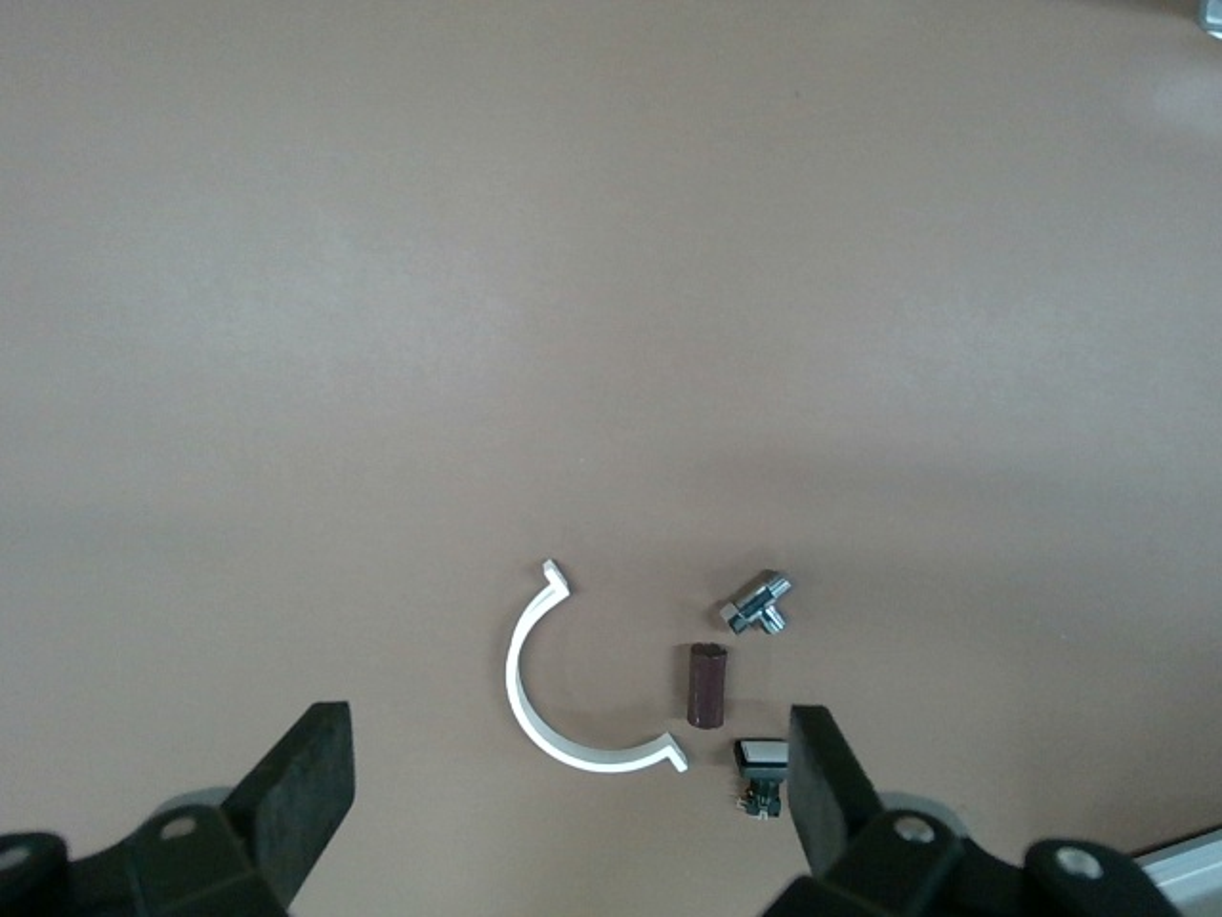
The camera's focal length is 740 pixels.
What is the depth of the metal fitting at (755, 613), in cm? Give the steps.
Real size ~ 5.8 cm
Endpoints: (736, 633), (789, 581)
Apparent size = sqrt((789 - 736)**2 + (633 - 581)**2) = 74 px
Depth = focal length * real size / apparent size = 740 * 5.8 / 74 = 58.0 cm
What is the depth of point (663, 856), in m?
0.619
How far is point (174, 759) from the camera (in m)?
0.591
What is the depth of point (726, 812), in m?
0.617
